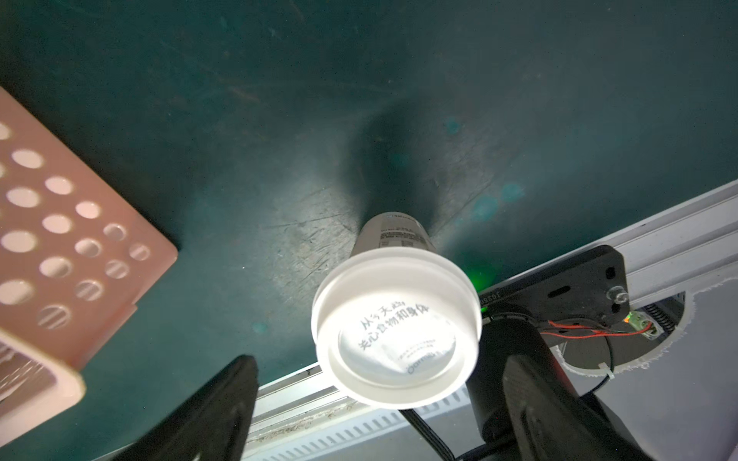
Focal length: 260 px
distance from the yogurt lid at column 395, row 335 to the tabletop at column 260, row 119 is roughly 12.0 cm
The yogurt lid at column 395, row 335 has a depth from the camera of 9.6 cm.
The camera is separated from the spot at column 311, row 281 by 18.3 cm.
The real-world distance between the spot at column 311, row 281 and the spot at column 539, row 199 is approximately 15.6 cm.
From the viewpoint of this photo, the spot at column 435, row 285 is 8.8 cm away.
Of the spot at column 323, row 226 and the spot at column 403, row 384, the one sitting further away is the spot at column 323, row 226.
The z-distance from the camera to the tabletop at column 260, row 119 is 13.7 cm.
